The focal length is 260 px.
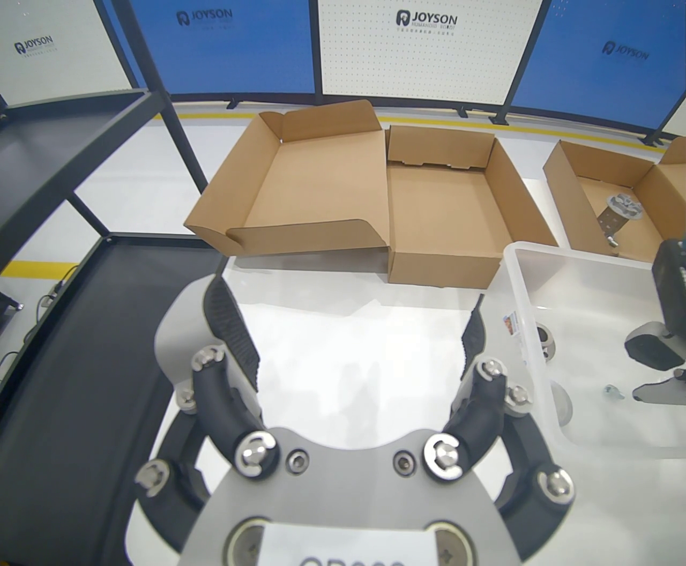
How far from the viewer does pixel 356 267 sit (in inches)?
14.37

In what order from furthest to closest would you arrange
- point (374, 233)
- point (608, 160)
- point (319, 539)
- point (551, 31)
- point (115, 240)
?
1. point (551, 31)
2. point (115, 240)
3. point (608, 160)
4. point (374, 233)
5. point (319, 539)

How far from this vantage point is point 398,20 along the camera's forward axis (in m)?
1.44

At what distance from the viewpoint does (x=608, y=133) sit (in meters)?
1.81

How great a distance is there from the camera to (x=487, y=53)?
60.03 inches

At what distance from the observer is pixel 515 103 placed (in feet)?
5.73

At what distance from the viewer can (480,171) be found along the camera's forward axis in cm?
50.8

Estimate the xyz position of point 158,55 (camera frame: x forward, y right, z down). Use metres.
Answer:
(1.564, -1.223, -1.525)

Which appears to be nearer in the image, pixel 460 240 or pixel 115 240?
pixel 460 240

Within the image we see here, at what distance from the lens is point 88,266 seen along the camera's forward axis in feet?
1.98

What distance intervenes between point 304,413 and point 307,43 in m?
2.16

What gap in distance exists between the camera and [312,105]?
1896mm

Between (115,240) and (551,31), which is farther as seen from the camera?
(551,31)

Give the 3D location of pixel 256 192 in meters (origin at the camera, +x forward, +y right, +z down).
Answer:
(0.410, -0.136, -0.148)

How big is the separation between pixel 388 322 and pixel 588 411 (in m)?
0.24

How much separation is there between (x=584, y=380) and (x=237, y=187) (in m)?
0.51

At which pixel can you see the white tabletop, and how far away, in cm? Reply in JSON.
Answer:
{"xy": [333, 342], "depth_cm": 30.4}

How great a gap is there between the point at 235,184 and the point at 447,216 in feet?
1.12

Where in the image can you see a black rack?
(65, 139)
